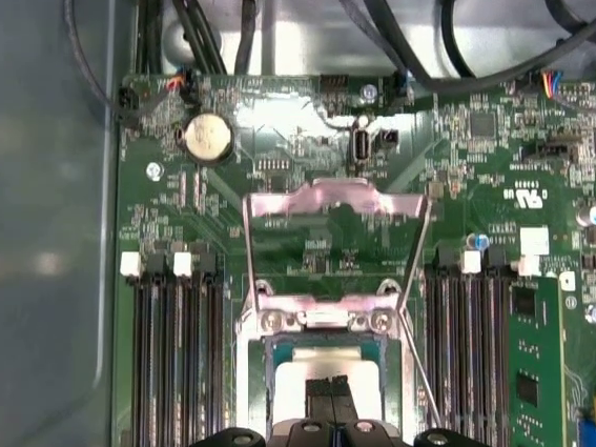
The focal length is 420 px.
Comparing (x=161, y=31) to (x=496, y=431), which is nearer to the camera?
(x=496, y=431)

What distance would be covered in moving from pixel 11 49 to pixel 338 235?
13.0cm

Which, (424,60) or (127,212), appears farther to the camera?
(424,60)

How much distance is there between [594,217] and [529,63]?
73 millimetres

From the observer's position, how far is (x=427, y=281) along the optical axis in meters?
0.180

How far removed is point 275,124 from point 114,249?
0.089 metres

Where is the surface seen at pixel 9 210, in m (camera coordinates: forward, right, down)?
(0.117, -0.081, -0.004)

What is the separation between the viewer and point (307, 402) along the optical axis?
0.138 metres

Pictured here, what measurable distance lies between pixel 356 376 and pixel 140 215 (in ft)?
0.373

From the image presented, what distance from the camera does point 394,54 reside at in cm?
14.9

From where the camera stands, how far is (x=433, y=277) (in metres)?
0.179

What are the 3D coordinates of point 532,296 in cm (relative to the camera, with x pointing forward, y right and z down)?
(16.1, 9.2, 2.8)

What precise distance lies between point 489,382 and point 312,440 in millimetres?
111

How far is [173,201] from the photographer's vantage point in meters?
0.183

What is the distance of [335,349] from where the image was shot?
17.2 centimetres

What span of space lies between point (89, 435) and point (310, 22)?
20.6 cm

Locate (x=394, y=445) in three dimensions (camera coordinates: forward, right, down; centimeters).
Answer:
(9.7, 2.3, 5.2)

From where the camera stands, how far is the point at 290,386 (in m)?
0.166

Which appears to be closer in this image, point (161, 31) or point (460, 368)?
point (460, 368)

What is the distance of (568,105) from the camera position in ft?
0.619

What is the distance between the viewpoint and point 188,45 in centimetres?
20.3
